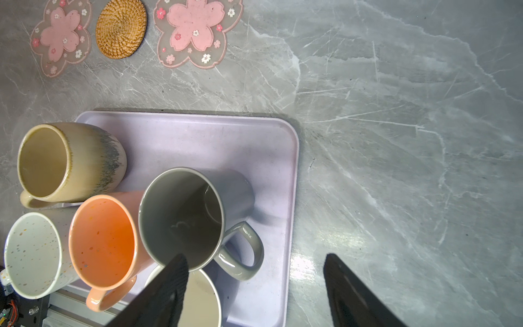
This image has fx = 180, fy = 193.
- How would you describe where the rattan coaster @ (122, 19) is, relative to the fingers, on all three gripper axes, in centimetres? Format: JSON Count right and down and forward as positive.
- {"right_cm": -23.6, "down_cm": -14.9, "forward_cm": 32.3}
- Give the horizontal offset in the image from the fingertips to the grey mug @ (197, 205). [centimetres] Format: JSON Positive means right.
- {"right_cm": -8.0}
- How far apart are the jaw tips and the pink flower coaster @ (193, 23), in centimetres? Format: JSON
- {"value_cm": 33.7}
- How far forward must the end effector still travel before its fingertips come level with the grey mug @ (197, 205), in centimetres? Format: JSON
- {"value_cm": 13.0}
